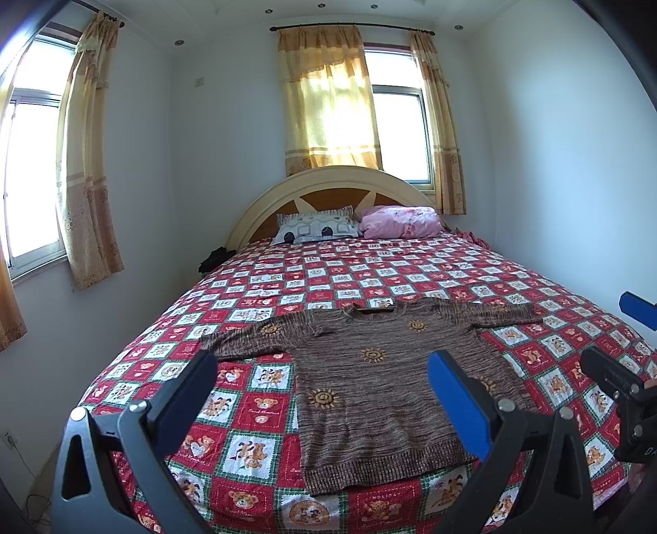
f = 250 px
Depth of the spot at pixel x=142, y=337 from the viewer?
Close to 26.2 inches.
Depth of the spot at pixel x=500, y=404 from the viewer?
Close to 2.4 inches.
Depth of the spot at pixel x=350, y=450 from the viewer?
Close to 11.5 inches.
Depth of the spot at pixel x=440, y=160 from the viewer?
Close to 69.9 inches.
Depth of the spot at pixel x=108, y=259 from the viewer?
Close to 42.8 inches.
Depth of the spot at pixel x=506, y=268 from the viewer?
Close to 35.3 inches.
